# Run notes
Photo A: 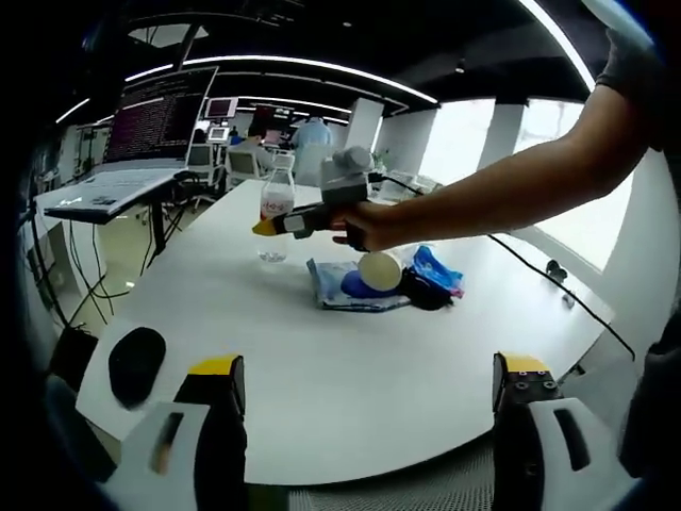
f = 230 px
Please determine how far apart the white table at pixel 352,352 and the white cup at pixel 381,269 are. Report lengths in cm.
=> 14.9
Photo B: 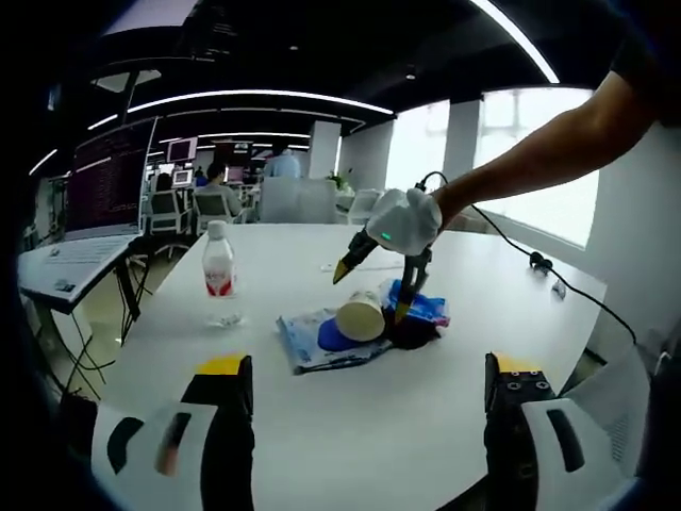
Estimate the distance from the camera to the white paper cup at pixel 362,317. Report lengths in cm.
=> 33.0
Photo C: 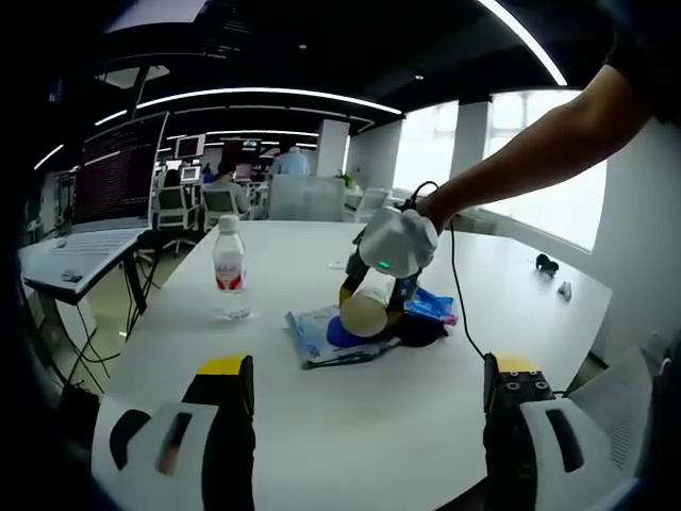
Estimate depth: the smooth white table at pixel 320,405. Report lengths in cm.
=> 22.8
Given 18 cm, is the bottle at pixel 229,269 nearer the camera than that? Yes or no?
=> no
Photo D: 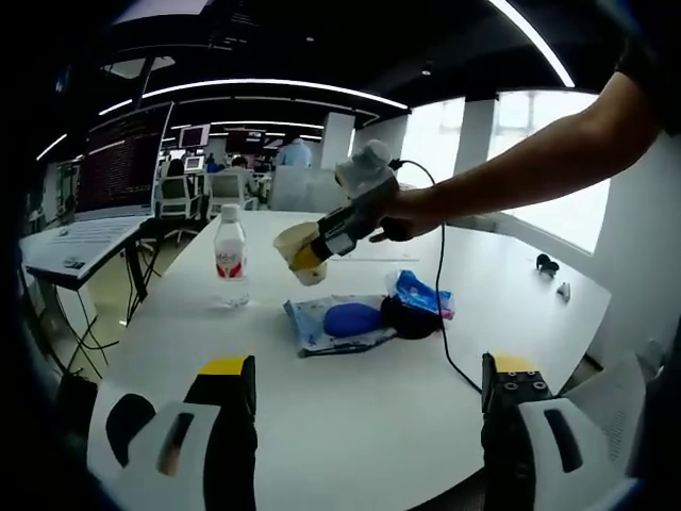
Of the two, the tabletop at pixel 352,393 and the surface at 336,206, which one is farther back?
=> surface at 336,206
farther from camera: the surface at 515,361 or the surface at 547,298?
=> surface at 547,298
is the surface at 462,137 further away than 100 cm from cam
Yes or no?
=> yes
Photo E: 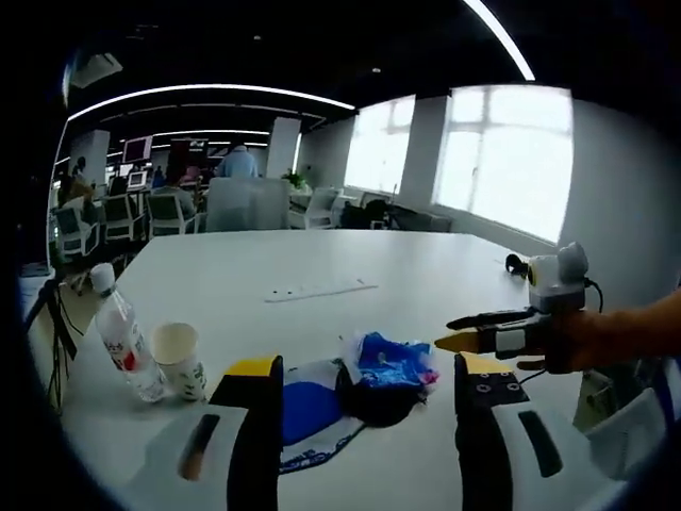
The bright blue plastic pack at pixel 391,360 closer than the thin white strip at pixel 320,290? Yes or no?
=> yes
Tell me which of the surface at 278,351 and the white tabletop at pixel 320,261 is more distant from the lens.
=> white tabletop at pixel 320,261
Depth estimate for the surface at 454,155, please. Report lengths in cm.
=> 252.5
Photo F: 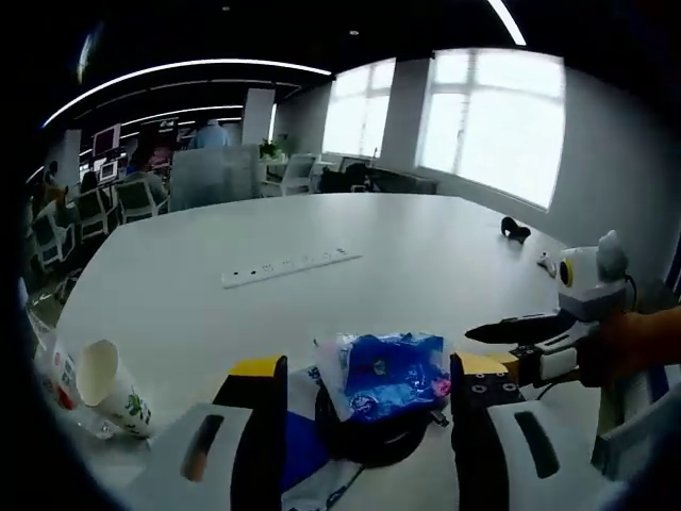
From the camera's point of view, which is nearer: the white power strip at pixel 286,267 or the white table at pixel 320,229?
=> white power strip
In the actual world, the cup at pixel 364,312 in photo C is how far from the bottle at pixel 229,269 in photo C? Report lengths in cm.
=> 21.8
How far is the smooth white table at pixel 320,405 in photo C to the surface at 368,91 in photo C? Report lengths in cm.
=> 467.5
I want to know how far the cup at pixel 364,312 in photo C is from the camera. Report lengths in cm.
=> 33.2
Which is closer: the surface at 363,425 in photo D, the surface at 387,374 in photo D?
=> surface at 363,425 in photo D
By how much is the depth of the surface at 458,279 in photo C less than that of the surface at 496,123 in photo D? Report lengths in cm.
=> 160.9
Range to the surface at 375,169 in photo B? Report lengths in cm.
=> 491.2
